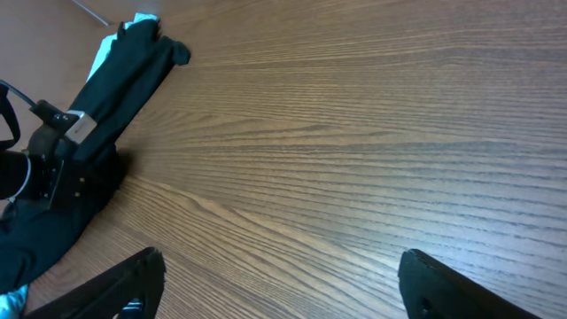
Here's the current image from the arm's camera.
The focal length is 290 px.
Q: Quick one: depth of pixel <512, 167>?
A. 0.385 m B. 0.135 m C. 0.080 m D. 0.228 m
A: D
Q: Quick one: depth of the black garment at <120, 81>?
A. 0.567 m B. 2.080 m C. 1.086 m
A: A
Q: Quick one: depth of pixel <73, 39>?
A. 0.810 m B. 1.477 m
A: A
